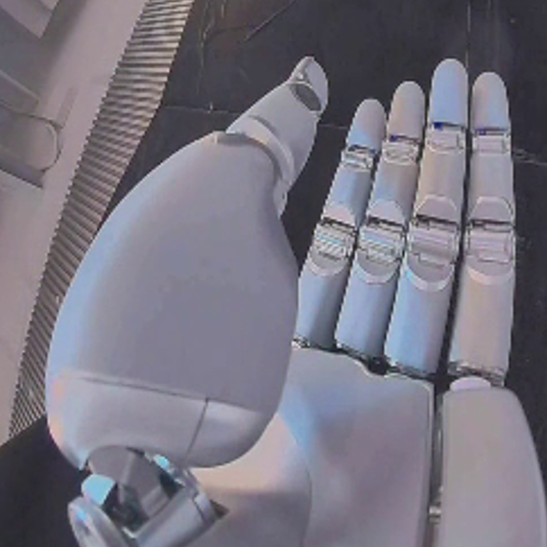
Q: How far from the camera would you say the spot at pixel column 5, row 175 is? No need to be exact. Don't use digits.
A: one hundred twenty-one centimetres
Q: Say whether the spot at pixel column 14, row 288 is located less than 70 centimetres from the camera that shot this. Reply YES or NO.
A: NO
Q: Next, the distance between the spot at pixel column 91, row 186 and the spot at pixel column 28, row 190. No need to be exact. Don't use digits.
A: fifty centimetres
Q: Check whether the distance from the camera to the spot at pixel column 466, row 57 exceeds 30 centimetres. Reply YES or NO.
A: YES
